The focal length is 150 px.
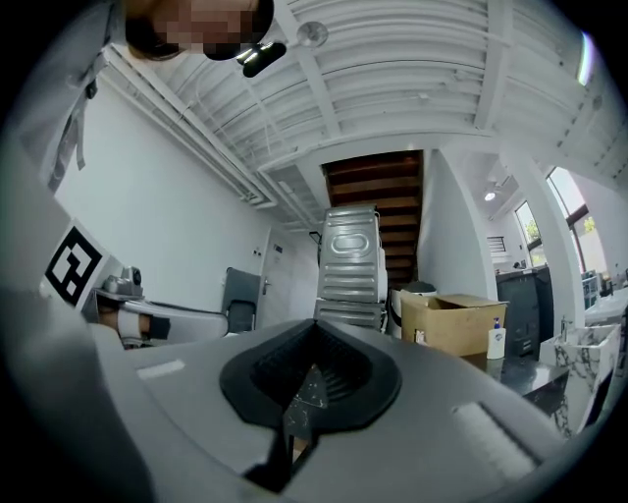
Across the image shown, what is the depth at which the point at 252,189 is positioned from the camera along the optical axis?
200.8cm

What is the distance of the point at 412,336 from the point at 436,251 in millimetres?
1319

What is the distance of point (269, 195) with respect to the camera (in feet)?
6.88

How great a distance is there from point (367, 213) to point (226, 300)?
6.132 ft

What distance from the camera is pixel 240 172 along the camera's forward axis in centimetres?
172.2

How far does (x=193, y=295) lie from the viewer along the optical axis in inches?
56.59

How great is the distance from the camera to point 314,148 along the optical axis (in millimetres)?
1415

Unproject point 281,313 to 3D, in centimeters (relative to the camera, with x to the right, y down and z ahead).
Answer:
(-72.9, 138.7, 298.6)

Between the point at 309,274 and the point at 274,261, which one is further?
the point at 309,274

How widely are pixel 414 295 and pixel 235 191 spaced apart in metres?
2.64

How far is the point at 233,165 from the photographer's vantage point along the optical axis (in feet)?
5.26

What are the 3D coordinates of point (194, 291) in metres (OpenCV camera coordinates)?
(-1.444, 0.505, 1.456)

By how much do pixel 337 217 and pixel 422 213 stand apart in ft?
4.49

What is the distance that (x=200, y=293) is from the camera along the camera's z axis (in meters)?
1.52

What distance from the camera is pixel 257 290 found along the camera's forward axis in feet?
7.10

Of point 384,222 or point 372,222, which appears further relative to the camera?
point 384,222

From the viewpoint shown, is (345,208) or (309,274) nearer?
(345,208)

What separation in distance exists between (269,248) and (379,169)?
7.430 ft

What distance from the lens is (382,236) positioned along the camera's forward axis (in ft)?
7.12

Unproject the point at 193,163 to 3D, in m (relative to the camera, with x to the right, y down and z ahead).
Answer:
(-1.554, -1.098, 1.424)

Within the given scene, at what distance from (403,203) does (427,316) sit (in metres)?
1.60

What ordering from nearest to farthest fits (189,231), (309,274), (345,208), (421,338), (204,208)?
(421,338), (345,208), (189,231), (204,208), (309,274)

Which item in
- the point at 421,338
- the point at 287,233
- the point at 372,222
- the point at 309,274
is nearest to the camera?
the point at 421,338
